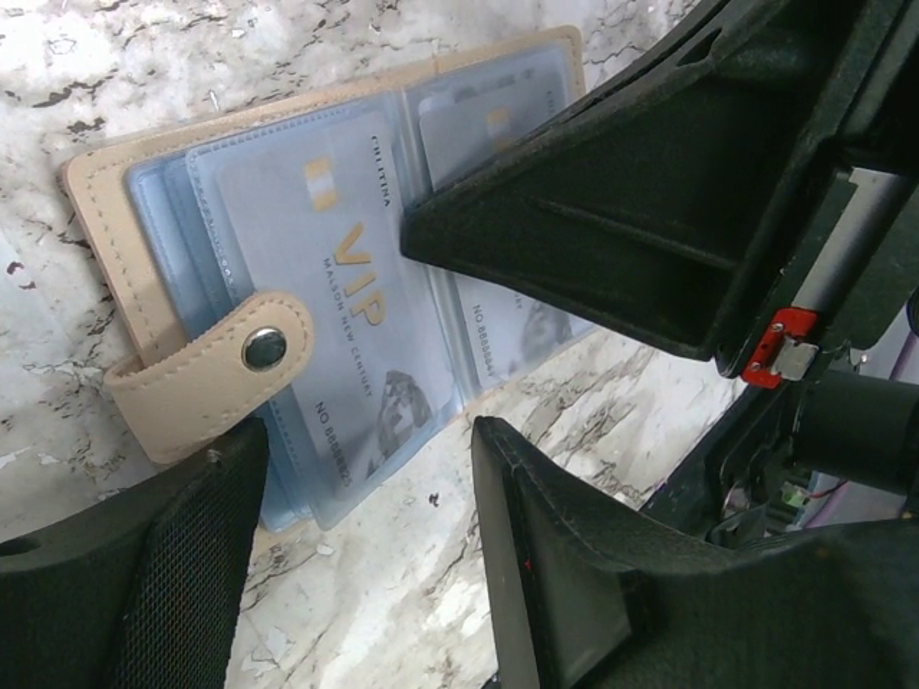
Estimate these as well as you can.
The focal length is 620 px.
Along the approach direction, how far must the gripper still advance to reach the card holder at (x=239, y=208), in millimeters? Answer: 34
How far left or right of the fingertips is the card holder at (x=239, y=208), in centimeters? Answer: left: 2.9
